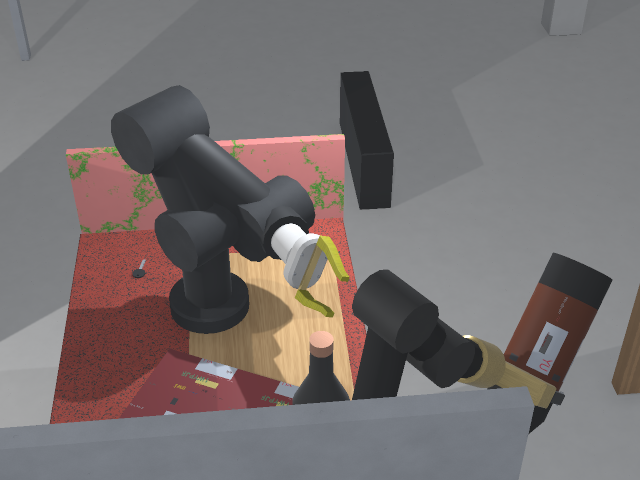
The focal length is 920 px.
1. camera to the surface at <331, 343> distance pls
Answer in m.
Looks like 1.13 m.
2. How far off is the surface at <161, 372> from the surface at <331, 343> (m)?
roughly 0.44 m
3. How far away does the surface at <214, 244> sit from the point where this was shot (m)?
Roughly 1.47 m.
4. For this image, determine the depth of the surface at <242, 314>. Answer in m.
The camera is 1.59 m from the surface at <242, 314>.
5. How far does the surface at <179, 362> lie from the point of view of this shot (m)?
The camera is 1.48 m from the surface at <179, 362>.
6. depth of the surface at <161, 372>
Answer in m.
The camera is 1.47 m from the surface at <161, 372>.
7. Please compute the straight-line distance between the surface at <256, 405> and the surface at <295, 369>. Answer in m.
About 0.12 m, straight-line.
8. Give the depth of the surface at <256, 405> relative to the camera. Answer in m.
That's 1.41 m.
